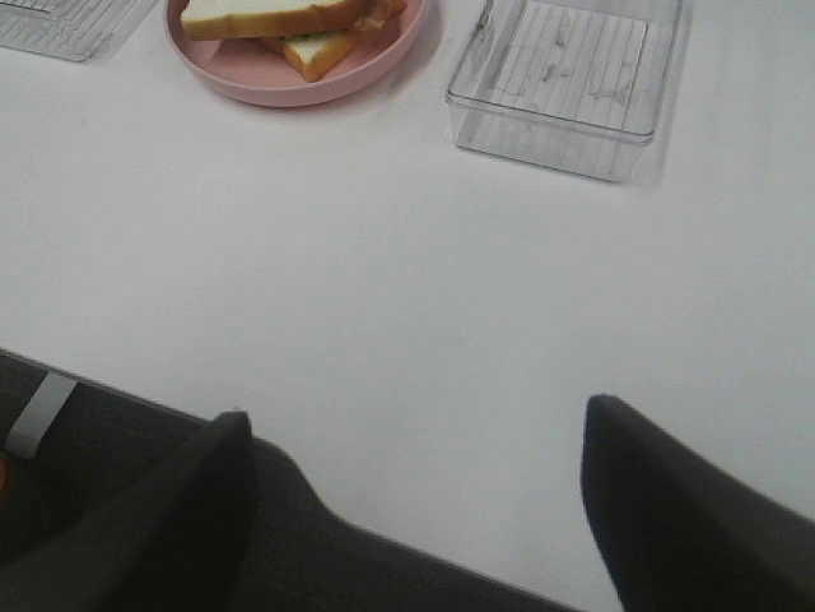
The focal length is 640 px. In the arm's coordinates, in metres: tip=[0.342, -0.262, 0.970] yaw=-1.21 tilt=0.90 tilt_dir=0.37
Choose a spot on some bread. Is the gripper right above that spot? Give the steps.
Bread: at (208, 19)
Spot straight below the gripper: (399, 582)
Offset right in the picture ≈ -0.136 m
Offset up in the picture ≈ 0.359 m
Picture right, in the arm's axes = (cos(yaw), sin(yaw)) = (cos(-1.21), sin(-1.21)) = (0.353, -0.936)
Picture up, in the arm's axes = (-sin(yaw), cos(yaw)) = (0.936, 0.353)
Move = offset right × picture right + offset up × picture up = -0.136 × (0.353, -0.936) + 0.359 × (0.936, 0.353) = (0.288, 0.254) m
Goal = tip + move = (0.342, -0.262) + (0.288, 0.254) = (0.630, -0.008) m
Distance to move = √(0.288² + 0.254²) = 0.384 m
Lined up (within 0.02 m)? 0.384 ≥ 0.02, so no
